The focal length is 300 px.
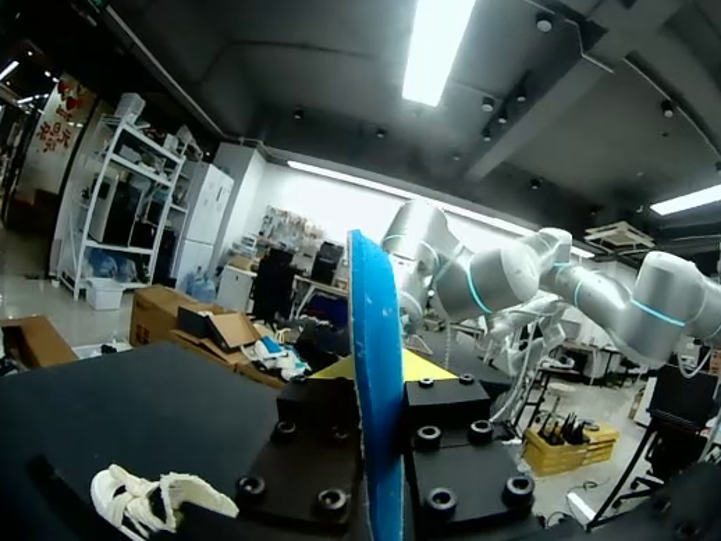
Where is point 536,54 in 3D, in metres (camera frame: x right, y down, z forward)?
(1.529, -1.888, 1.719)

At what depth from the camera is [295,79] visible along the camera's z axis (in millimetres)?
3322

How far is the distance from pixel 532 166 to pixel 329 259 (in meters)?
3.493

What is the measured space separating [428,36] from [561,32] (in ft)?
4.388

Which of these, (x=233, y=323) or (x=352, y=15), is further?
(x=352, y=15)

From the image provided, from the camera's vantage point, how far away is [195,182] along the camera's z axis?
3.423 m

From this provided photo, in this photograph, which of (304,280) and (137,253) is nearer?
(137,253)

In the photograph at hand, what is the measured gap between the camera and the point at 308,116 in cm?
428.3

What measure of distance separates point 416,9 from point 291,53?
2.394m

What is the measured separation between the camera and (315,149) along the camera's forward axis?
4.436 m

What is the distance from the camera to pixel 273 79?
134.93 inches

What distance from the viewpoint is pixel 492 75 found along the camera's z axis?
225.6 cm

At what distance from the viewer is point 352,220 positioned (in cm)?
482.8

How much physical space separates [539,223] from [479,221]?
1053mm

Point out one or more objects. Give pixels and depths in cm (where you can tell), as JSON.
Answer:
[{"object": "shoe", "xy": [145, 501]}, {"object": "insole", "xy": [380, 405], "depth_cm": 7.9}]

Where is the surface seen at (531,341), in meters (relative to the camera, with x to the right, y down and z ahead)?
(1.044, 0.467, 1.574)

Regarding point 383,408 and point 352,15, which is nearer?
point 383,408

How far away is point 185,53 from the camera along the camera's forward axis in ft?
7.410
